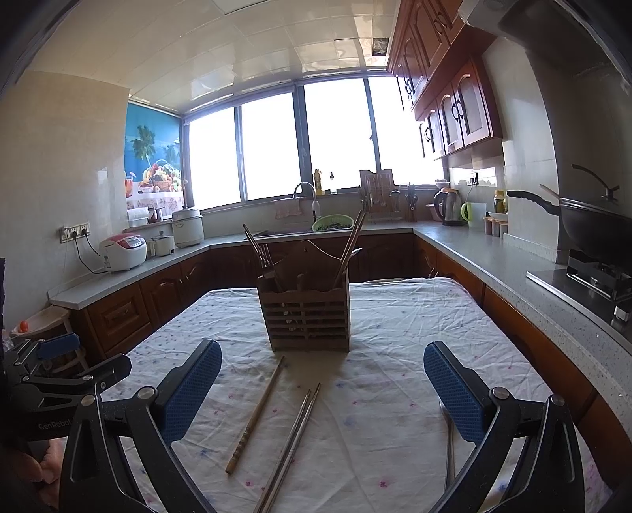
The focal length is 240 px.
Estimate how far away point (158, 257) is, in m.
1.381
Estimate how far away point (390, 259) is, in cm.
149.8
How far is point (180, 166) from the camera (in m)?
2.146
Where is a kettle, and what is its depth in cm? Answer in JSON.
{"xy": [448, 202], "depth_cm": 138.3}
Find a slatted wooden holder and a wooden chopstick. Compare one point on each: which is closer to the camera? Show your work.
Slatted wooden holder: pixel (301, 319), depth ≈ 39.8 cm
Wooden chopstick: pixel (255, 415), depth ≈ 26.6 cm
Comparison: 26.6 < 39.8
Closer to the camera: wooden chopstick
